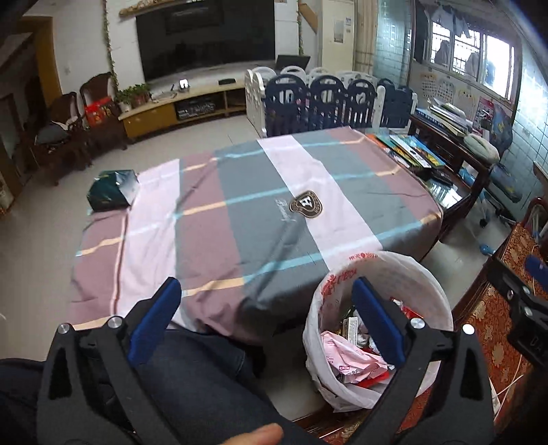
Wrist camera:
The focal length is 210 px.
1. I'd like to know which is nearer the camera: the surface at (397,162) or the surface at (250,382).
The surface at (250,382).
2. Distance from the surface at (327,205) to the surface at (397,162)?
Approximately 34.7cm.
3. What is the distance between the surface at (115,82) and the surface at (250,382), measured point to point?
Approximately 301.8cm.
